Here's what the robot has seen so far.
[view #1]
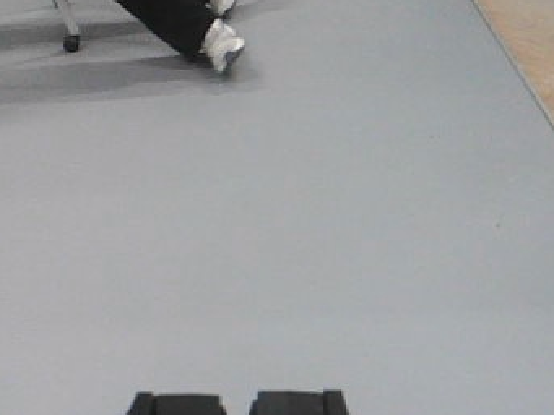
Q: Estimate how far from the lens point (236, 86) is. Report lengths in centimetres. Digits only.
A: 225
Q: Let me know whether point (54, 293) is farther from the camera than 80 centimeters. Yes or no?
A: yes
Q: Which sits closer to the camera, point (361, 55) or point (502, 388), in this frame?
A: point (502, 388)
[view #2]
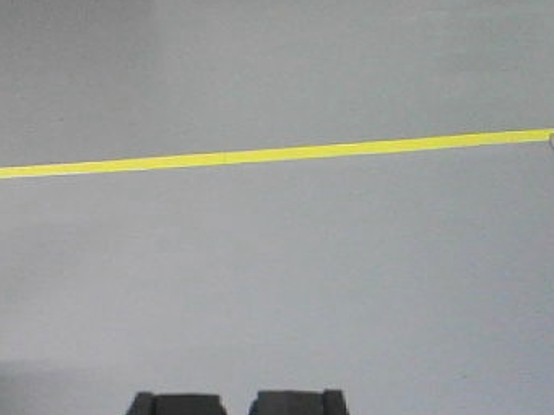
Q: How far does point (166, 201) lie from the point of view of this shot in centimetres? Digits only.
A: 179
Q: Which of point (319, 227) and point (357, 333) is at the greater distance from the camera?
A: point (319, 227)
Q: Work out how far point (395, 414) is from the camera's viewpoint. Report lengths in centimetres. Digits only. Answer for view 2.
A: 124
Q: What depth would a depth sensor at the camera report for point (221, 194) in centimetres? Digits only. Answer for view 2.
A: 179
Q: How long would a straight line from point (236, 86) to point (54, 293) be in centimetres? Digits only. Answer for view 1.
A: 94
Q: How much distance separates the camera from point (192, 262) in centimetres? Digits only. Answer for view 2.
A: 159
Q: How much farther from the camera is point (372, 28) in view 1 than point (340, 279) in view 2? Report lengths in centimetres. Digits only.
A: 100
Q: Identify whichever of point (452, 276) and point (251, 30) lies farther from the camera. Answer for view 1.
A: point (251, 30)
